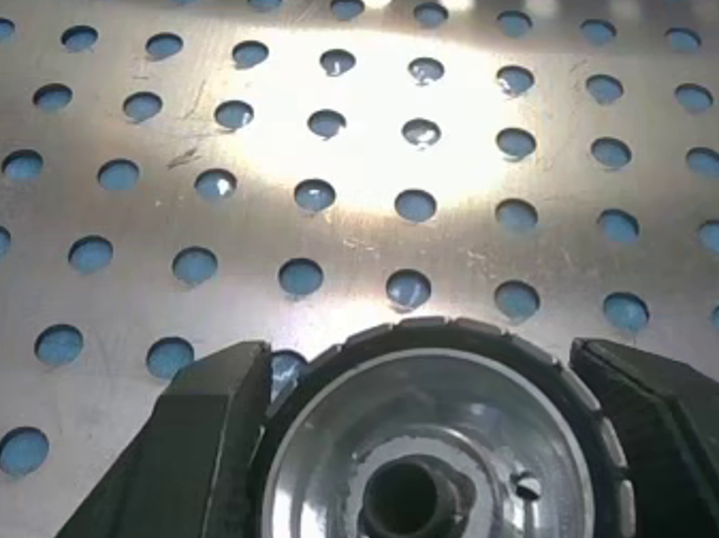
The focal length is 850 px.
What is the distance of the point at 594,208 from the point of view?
0.133m

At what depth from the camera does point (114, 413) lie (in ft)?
0.354

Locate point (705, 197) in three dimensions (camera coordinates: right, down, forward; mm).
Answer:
(55, -11, 136)

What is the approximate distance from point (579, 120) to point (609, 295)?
0.037 m

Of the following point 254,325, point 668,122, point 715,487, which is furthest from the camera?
point 668,122

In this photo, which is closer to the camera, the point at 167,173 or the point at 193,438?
the point at 193,438

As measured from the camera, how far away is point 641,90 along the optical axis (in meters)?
0.151

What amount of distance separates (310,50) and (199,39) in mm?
20

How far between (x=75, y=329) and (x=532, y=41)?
0.097 meters

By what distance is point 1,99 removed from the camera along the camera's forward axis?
5.62 inches

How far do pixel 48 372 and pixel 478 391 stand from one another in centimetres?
5.9

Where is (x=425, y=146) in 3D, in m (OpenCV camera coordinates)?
(0.011, -0.021, 0.142)

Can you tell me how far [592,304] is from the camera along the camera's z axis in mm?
122

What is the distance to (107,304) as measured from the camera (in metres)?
0.119

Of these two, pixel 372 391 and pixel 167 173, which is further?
pixel 167 173

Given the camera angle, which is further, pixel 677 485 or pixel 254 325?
pixel 254 325

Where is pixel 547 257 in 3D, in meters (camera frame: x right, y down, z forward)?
(0.028, -0.002, 0.127)

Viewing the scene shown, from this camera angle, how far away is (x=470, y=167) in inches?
5.43

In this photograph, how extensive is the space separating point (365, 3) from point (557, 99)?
0.042 meters

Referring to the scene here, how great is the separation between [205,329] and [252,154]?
0.034m

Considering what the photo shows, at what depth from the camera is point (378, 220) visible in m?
0.130

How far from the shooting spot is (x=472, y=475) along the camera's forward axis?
0.278 ft

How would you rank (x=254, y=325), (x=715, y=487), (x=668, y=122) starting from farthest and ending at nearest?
(x=668, y=122)
(x=254, y=325)
(x=715, y=487)
